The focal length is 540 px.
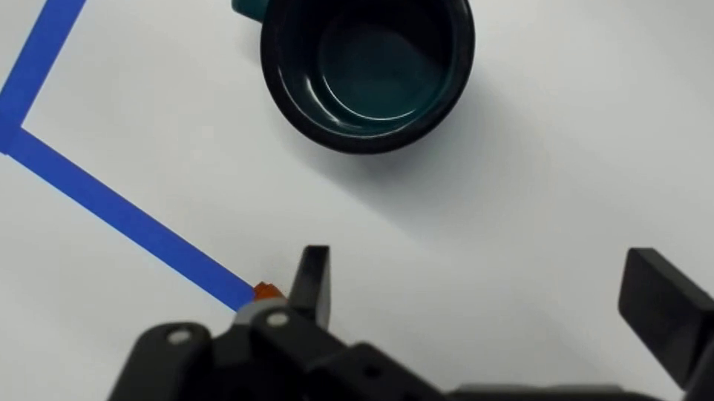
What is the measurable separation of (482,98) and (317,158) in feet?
0.374

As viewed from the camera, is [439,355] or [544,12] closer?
[544,12]

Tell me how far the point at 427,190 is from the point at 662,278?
0.742 ft

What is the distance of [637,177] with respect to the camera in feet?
1.103

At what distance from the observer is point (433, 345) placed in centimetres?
37.6

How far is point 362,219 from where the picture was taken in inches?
14.49

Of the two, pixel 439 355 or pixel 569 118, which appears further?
pixel 439 355

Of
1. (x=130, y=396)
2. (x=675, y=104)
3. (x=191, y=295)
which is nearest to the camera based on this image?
(x=130, y=396)

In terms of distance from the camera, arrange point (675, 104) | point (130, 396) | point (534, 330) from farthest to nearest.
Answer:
1. point (534, 330)
2. point (675, 104)
3. point (130, 396)

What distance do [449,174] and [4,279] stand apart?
34.0cm

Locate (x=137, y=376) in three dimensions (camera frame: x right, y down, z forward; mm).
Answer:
(-39, 31, 97)

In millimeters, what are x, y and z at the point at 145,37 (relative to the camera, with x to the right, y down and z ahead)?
(-141, -109, 368)

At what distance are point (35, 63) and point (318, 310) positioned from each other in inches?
13.81

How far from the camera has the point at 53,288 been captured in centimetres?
41.2

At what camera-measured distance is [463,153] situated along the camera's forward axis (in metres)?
0.350

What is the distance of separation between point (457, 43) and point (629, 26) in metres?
0.138

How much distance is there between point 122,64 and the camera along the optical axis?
0.373m

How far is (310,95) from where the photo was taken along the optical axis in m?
0.302

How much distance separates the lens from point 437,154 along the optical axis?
13.88 inches

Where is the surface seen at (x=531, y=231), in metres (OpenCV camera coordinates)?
(0.114, 0.020, 0.352)

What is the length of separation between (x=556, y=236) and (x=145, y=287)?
0.954ft

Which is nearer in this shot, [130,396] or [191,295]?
[130,396]

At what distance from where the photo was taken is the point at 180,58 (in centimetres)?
36.7
